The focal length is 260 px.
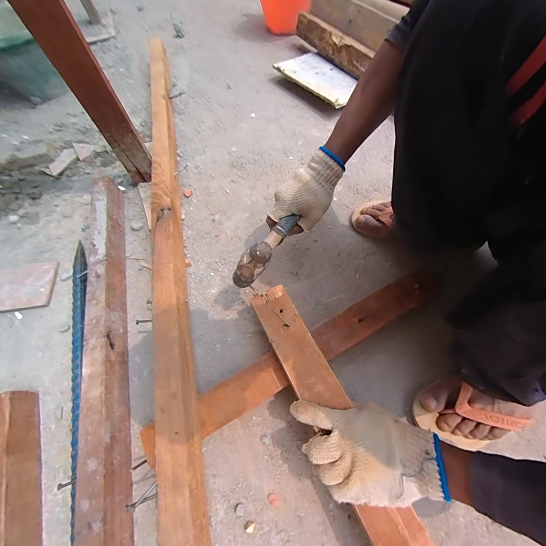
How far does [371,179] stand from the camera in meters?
0.595

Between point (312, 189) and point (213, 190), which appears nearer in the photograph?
point (312, 189)

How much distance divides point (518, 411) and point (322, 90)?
30.88 inches

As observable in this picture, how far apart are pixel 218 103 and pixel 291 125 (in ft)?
0.804

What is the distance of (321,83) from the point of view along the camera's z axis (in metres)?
0.720

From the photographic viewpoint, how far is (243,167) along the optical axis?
2.091 feet

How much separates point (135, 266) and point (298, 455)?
1.464ft

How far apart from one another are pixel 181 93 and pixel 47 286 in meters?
0.621

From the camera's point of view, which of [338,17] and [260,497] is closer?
[260,497]

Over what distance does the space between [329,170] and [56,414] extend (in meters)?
0.573

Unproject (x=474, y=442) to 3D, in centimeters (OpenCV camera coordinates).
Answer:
(27.9, 23.6, 35.7)

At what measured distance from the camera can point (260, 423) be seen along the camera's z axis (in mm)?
391

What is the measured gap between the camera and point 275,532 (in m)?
0.339

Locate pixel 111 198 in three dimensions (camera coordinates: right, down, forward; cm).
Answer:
(-34.1, -15.8, 54.3)

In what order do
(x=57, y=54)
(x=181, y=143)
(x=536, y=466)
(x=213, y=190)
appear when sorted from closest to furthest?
(x=536, y=466)
(x=57, y=54)
(x=213, y=190)
(x=181, y=143)

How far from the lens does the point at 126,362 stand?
427 mm

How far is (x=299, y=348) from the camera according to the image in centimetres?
36.9

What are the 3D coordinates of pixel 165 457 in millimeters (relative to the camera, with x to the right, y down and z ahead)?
(-124, 213, 297)

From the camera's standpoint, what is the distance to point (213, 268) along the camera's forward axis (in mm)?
512

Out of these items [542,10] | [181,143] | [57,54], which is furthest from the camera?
[181,143]

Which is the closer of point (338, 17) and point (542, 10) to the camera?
point (542, 10)

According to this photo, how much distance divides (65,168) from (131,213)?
0.248 meters

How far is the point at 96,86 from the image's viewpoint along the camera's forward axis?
1.408ft
